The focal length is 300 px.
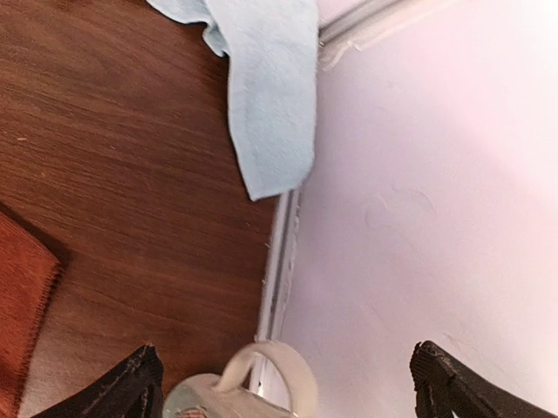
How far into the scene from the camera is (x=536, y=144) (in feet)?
0.53

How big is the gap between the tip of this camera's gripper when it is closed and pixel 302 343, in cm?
22.4

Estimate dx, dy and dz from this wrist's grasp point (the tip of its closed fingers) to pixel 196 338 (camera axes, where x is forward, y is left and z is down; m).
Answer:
(0.123, 0.071, 0.051)

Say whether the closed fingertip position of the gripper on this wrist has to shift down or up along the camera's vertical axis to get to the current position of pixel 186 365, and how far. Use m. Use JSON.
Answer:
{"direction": "down", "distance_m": 0.072}

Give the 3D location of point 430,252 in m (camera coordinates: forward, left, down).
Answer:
(0.217, -0.119, 0.037)

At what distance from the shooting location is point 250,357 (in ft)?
0.52

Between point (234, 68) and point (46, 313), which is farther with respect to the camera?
point (234, 68)

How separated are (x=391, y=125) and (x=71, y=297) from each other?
0.32m

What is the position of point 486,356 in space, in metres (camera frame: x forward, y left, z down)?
(0.155, -0.142, 0.105)

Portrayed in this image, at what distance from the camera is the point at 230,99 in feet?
0.81

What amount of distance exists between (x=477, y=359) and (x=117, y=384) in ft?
0.71

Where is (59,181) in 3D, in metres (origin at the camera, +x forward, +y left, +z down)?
(0.164, 0.155, -0.018)

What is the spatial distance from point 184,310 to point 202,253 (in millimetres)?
48

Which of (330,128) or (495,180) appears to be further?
(330,128)

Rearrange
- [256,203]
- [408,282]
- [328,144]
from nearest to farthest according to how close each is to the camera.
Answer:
[408,282] → [256,203] → [328,144]

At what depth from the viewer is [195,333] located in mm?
215

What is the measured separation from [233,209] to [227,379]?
0.14 m

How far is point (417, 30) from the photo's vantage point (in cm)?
27.9

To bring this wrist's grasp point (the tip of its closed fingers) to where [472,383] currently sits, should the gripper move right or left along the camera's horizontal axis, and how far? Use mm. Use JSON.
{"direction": "right", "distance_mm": 49}

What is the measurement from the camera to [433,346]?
0.267 feet

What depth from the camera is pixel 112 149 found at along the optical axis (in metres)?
0.19

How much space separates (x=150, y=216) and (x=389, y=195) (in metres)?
0.21

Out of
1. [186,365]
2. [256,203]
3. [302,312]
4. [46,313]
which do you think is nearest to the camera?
[46,313]

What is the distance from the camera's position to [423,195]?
236 millimetres

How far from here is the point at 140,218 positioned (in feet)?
0.66

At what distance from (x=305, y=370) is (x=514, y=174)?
0.647 feet

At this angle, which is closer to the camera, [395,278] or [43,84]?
[43,84]
